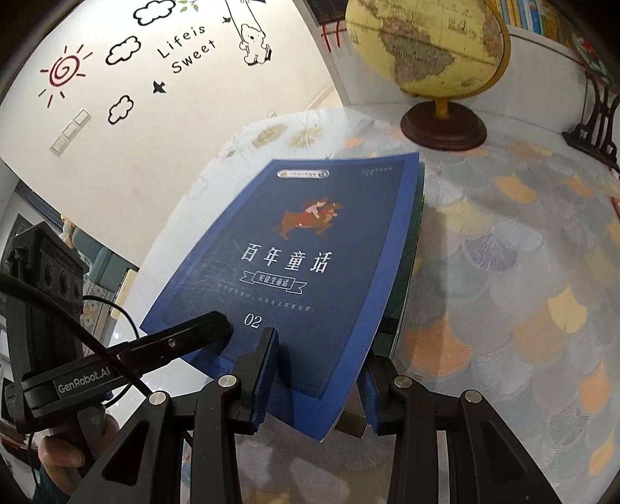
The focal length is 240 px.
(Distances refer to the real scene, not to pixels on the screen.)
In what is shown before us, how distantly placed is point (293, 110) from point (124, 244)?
1721 millimetres

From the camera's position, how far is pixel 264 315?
5.50 inches

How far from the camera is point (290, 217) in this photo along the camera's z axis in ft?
0.604

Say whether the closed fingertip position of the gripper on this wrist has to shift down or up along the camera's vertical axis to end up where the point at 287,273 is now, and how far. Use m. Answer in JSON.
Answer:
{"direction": "up", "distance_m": 0.037}

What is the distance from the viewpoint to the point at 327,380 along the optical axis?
0.343 ft

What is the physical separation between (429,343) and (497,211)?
15.4 cm

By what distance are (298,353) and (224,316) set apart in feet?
0.173

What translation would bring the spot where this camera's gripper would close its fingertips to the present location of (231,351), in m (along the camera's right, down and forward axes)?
(-0.049, 0.008, 0.001)

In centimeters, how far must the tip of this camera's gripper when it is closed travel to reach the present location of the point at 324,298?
2.4

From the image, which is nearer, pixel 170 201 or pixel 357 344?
pixel 357 344

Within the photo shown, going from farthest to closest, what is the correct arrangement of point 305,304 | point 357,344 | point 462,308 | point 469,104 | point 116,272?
point 116,272, point 469,104, point 462,308, point 305,304, point 357,344

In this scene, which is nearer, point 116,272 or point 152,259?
point 152,259

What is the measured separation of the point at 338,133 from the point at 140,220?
1.166 m

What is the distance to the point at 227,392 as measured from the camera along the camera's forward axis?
6.9 centimetres

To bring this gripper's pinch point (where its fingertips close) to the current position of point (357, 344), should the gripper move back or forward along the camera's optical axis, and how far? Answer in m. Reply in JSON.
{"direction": "back", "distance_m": 0.021}

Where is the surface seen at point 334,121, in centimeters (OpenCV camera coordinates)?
(4.0, -28.8, 38.0)

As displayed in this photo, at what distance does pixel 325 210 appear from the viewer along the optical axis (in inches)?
6.94

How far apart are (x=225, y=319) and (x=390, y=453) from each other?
157mm

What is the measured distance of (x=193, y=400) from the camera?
0.068 m

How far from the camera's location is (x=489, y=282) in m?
0.164

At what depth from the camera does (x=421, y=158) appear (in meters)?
0.257

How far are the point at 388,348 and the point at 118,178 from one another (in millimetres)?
1343

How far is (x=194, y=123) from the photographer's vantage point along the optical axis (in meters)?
1.086

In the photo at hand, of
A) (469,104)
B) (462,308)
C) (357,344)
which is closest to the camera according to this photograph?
(357,344)

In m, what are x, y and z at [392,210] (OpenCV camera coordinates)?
(0.055, -0.044, 0.155)

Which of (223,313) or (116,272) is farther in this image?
(116,272)

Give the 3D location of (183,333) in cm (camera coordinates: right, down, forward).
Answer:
(-7.2, 3.3, 11.6)
